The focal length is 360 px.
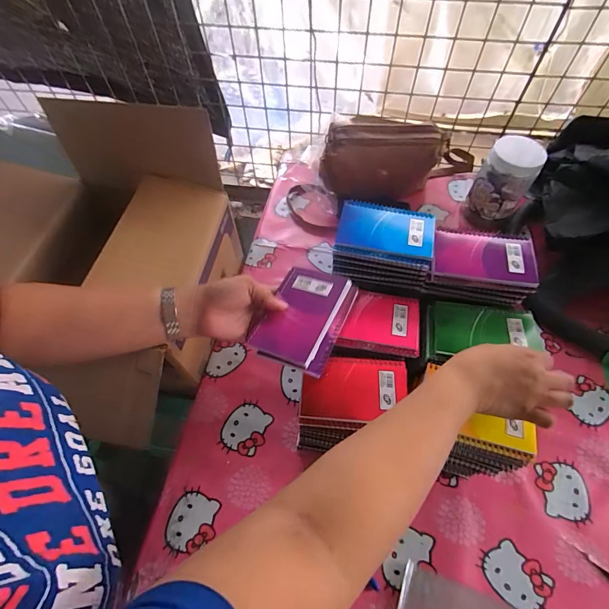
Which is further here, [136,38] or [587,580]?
[136,38]

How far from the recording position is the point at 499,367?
1.235 feet

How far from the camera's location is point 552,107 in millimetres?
767

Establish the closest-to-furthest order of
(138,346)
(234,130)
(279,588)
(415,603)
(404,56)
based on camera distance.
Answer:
(279,588)
(138,346)
(415,603)
(404,56)
(234,130)

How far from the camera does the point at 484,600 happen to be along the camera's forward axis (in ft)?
1.512

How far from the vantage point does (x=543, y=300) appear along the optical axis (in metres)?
0.701

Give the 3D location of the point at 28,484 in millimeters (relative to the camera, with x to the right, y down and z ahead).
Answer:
(-183, 120, 230)

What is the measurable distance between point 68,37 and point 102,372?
31.46 inches

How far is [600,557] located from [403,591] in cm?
27.7

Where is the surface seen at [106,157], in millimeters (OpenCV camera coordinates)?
(-354, -261, 647)

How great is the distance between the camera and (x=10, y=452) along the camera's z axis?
235mm

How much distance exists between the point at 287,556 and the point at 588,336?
69.4 centimetres

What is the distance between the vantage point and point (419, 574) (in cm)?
47.7

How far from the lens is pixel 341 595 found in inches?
8.36

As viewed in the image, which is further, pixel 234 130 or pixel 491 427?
pixel 234 130

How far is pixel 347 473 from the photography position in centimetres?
28.1

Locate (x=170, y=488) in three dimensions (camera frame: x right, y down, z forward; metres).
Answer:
(-0.208, 0.286, 0.539)

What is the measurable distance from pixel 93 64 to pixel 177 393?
78.9cm

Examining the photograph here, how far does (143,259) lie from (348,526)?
0.473 meters

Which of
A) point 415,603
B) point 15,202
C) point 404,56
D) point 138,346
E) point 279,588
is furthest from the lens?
point 404,56

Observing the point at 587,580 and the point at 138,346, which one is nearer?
the point at 138,346

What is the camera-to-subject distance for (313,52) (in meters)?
0.764

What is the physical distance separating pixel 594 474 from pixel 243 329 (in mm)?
571
